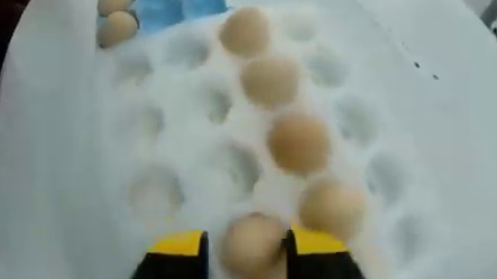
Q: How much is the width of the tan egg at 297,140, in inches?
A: around 1.5 in
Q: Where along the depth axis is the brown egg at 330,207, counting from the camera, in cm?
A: around 12.9 cm
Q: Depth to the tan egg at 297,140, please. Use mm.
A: around 146 mm
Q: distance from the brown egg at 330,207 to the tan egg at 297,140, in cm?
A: around 4.7 cm
